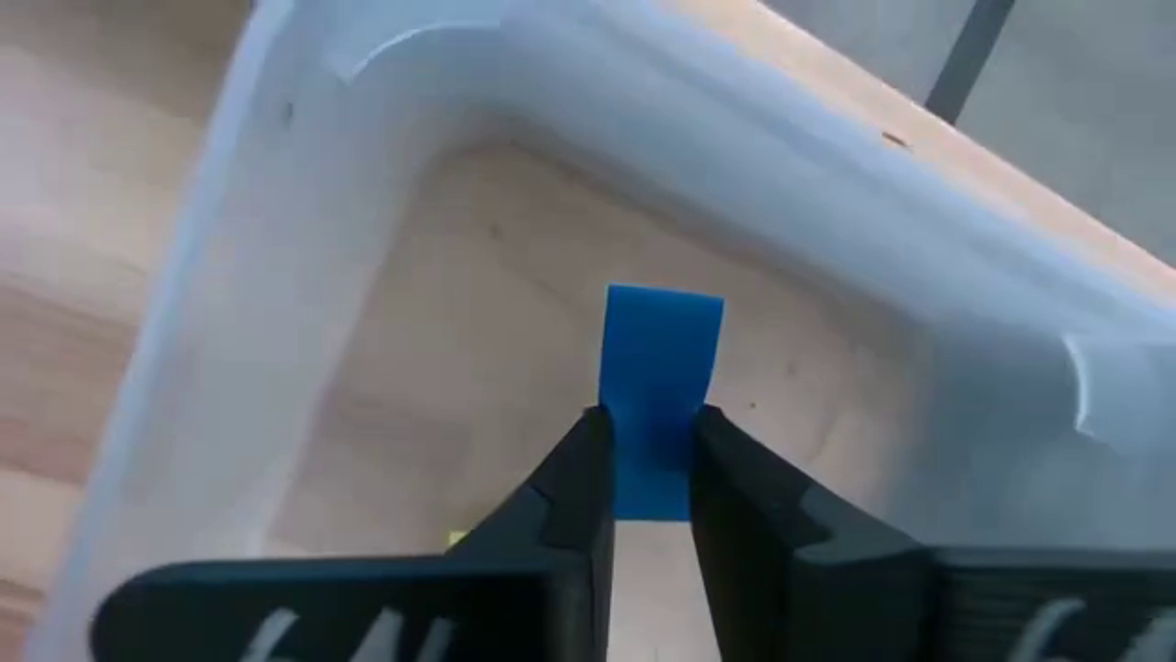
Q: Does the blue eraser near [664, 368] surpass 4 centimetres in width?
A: no
